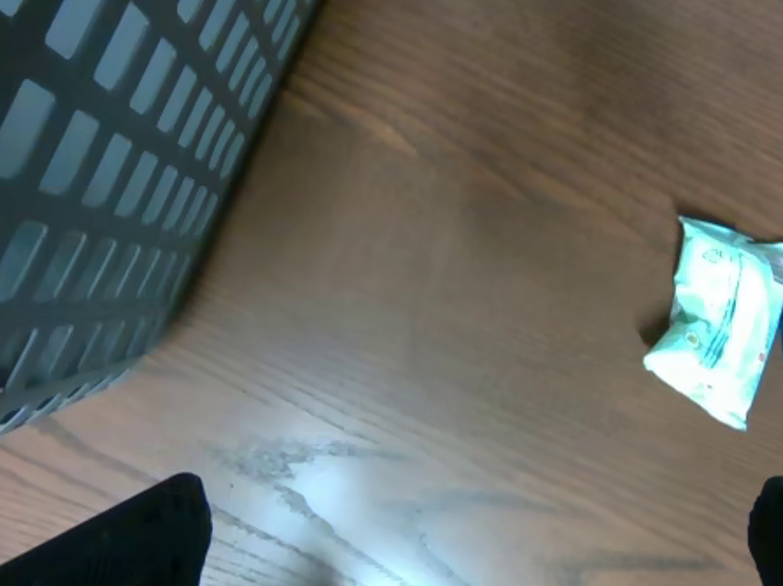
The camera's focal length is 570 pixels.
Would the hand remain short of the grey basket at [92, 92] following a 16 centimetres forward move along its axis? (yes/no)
No.

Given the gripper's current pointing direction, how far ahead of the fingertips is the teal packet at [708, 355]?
Around 22.6 centimetres.

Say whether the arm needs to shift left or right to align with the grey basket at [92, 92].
Left.

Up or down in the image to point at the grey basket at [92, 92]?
Up.

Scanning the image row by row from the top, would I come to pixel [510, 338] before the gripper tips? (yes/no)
Yes.

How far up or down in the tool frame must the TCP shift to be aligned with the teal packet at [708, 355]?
10.6 centimetres down.

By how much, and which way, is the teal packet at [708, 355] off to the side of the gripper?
14.1 centimetres right.

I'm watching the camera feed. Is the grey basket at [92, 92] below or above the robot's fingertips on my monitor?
Above.

